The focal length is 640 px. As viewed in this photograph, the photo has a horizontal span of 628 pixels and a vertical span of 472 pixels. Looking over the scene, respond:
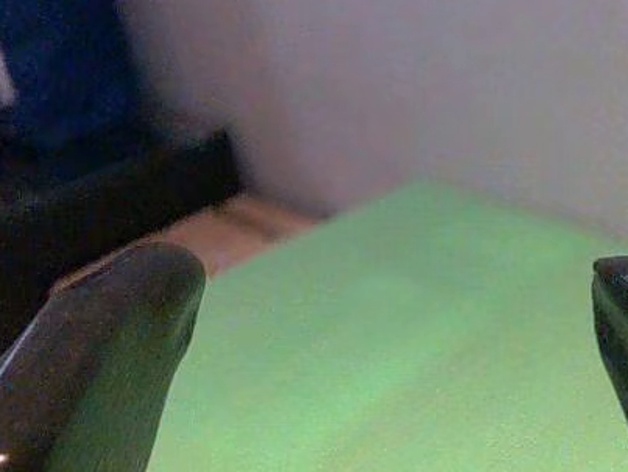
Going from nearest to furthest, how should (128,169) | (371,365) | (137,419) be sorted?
(137,419) < (371,365) < (128,169)

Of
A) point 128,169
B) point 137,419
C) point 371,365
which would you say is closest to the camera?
point 137,419

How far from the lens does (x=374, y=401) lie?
0.421m

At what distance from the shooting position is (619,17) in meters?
0.452

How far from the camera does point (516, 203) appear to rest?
60.8 cm

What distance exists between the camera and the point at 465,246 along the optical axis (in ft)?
1.859

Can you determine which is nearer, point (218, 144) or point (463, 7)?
point (463, 7)

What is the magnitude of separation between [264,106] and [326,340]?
446 mm

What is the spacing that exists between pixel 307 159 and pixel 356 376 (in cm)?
43.6

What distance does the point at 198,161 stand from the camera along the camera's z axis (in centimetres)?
90.9

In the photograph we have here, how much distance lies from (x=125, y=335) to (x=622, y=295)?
0.068m

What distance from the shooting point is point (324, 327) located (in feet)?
1.637

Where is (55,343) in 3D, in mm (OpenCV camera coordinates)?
(-28, 12, 70)

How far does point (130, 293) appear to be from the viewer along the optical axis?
3.19 inches

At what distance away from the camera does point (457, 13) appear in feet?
1.820

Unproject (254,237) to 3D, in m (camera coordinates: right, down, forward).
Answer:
(-0.077, 0.002, 0.837)

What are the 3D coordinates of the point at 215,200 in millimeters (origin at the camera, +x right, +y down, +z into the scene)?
(-143, -53, 939)

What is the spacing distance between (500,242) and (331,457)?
270mm

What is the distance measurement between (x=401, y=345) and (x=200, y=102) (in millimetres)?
607

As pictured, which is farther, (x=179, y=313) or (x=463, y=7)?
(x=463, y=7)

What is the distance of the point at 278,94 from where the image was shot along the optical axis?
0.813 meters

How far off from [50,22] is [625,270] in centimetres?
101.0

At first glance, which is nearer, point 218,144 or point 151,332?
point 151,332
